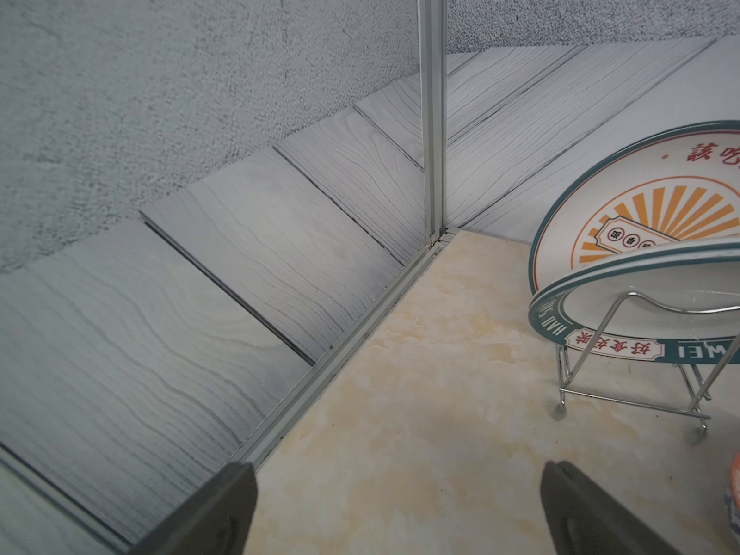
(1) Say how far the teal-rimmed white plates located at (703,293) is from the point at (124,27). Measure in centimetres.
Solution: approximately 39.7 centimetres
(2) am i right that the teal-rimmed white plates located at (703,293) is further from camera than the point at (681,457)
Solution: no
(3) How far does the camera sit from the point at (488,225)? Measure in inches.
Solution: approximately 20.8 inches
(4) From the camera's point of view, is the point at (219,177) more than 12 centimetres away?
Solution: yes
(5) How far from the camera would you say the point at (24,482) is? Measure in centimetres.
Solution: approximately 21.8 centimetres
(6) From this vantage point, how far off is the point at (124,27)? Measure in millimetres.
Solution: approximately 206 millimetres
